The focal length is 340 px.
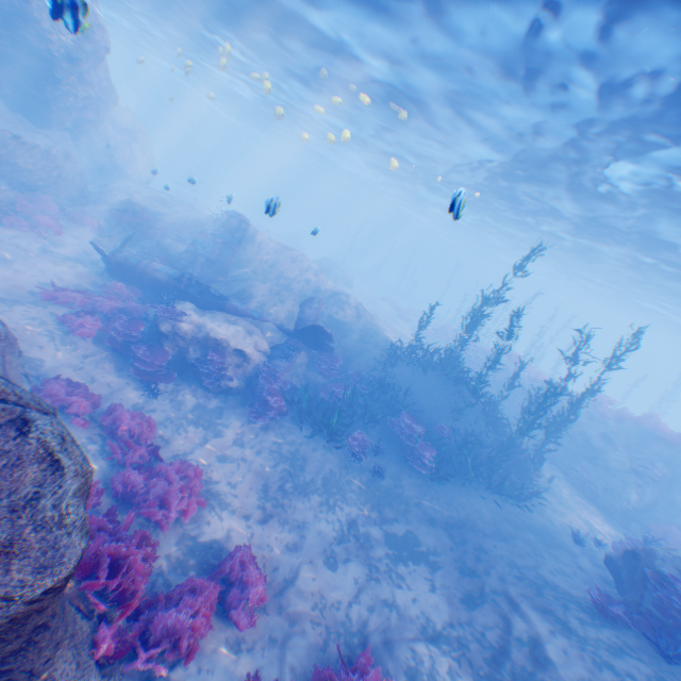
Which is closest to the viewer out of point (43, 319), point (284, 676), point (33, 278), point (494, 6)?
point (284, 676)

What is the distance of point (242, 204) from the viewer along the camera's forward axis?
6925cm

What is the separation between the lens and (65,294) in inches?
496

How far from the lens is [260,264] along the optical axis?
2038 cm

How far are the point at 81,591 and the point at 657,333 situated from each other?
7377cm

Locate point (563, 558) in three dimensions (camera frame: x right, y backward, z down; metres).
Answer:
(6.79, -10.37, 6.63)

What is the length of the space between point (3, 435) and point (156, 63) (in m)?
55.8

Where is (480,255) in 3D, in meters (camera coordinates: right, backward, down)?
(30.56, -74.38, -18.48)

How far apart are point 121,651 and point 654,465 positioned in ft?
69.2

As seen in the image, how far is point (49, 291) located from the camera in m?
12.2

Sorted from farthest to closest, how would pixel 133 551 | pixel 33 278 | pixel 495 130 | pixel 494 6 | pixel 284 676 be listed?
pixel 495 130
pixel 33 278
pixel 494 6
pixel 284 676
pixel 133 551

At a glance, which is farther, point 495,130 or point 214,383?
point 495,130

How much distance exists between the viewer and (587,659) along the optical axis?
6.62 meters

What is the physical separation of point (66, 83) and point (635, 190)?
1037 inches

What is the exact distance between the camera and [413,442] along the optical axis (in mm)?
12992

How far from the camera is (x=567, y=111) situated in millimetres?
11641

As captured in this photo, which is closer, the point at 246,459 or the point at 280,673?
the point at 280,673

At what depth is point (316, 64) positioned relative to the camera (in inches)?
721

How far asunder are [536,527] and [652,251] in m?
19.0

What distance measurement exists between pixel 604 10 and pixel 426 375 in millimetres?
12089

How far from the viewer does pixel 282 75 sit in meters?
22.8

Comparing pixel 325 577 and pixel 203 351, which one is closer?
pixel 325 577

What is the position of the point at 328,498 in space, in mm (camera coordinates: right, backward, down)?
(-375, -10438, 4844)
